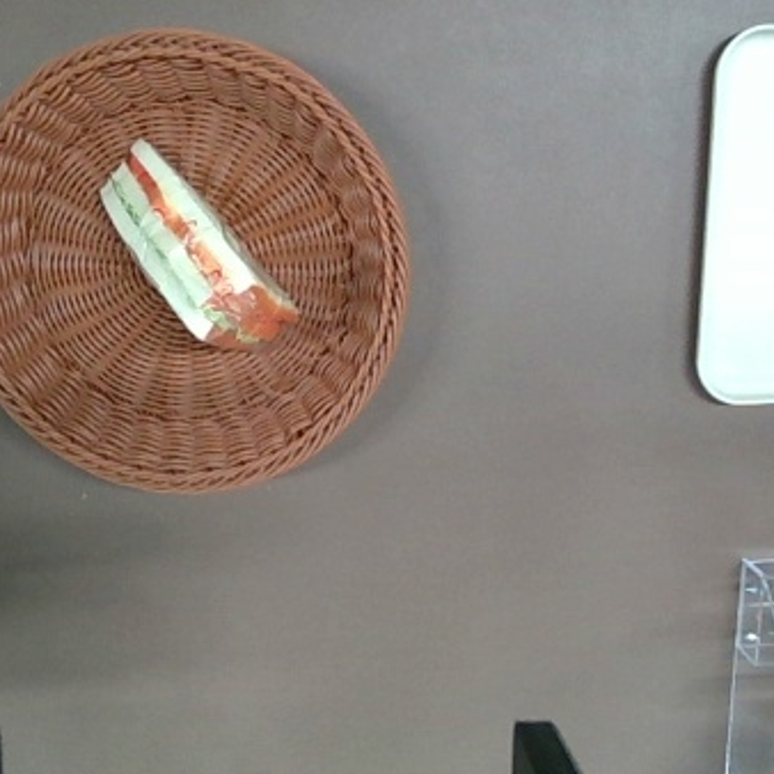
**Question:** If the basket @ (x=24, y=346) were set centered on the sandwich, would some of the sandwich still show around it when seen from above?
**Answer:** No

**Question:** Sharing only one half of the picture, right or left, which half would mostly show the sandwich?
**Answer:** Left

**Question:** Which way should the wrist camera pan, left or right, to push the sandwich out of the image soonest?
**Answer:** Right

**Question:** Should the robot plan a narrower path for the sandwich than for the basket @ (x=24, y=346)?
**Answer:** Yes

